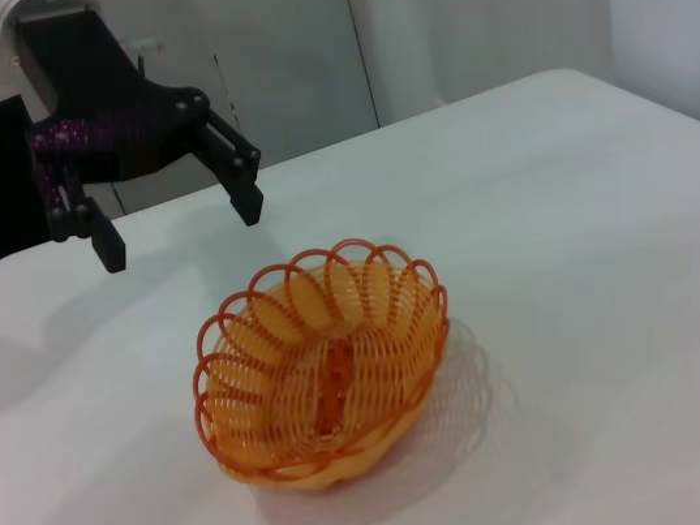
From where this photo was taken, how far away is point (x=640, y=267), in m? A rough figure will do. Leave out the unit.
0.50
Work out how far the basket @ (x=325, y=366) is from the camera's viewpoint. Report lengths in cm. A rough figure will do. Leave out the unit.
46
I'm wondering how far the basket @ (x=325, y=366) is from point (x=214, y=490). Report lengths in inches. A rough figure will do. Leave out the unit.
4
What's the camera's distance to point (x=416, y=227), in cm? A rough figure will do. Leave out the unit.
61
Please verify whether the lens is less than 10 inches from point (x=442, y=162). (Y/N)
N
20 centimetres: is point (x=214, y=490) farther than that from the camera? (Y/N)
Y
